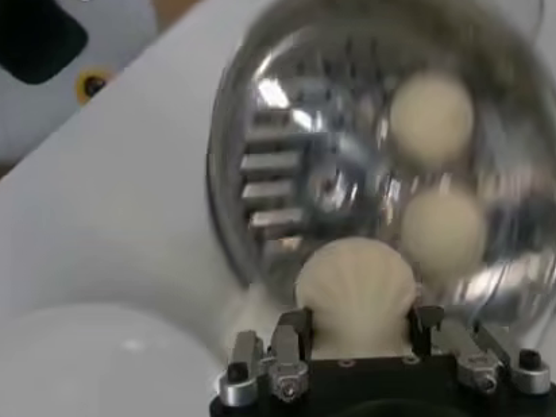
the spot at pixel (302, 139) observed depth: 0.372 m
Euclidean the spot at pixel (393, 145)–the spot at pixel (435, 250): 0.102 m
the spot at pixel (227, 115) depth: 0.338 m
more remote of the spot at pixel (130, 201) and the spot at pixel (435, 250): the spot at pixel (130, 201)
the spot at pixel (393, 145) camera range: 0.385 m
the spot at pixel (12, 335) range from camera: 0.430 m
